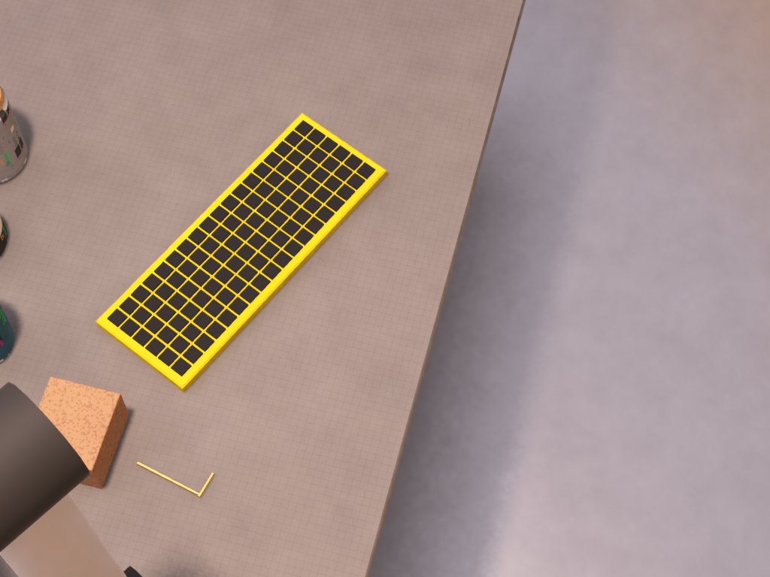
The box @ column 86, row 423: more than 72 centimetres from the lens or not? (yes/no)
yes

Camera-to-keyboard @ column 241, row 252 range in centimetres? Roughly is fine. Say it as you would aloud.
one hundred fifty-six centimetres

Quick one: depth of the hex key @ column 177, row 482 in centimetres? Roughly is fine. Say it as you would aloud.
one hundred forty-four centimetres

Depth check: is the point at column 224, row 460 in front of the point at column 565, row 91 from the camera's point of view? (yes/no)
yes

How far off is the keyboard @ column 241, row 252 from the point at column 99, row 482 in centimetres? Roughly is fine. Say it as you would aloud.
thirty-one centimetres

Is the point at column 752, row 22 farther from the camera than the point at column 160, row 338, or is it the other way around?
the point at column 752, row 22

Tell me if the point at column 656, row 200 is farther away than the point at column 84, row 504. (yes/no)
yes

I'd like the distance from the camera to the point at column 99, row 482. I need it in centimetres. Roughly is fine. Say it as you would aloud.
one hundred forty-three centimetres

